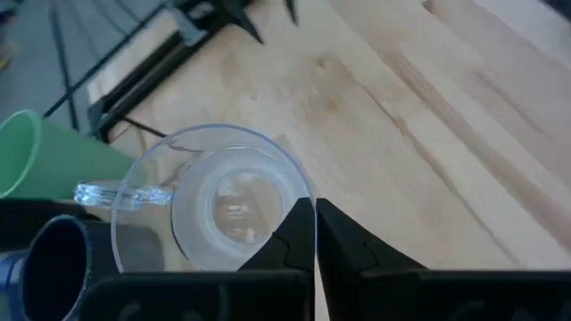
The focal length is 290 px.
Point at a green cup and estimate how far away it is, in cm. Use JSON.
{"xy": [52, 159], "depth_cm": 26.6}
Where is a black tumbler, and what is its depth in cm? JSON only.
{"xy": [70, 261], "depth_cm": 30.3}
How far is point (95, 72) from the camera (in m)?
2.29
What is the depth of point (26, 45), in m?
2.93
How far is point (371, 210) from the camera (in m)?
0.39
